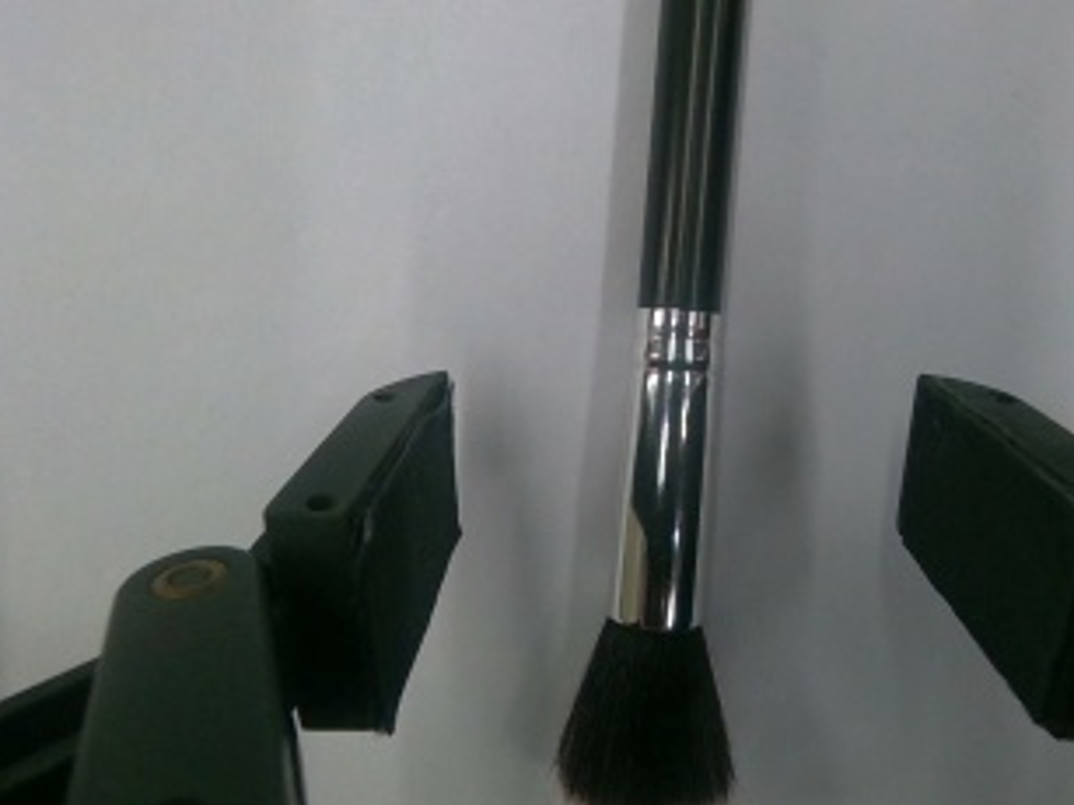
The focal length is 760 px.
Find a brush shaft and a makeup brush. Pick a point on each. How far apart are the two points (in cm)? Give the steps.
Brush shaft: pixel (701, 43), depth ≈ 10.5 cm
Makeup brush: pixel (645, 743), depth ≈ 10.7 cm
Offset in the image plane ≈ 9.8 cm
Depth offset = 10.7 − 10.5 = 0.2 cm
Straight-line distance = √(offset in the image plane² + depth offset²) = √(9.8² + 0.2²) = 9.8 cm
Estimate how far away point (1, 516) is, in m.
0.122
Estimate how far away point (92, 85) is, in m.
0.114
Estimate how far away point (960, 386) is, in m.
0.092
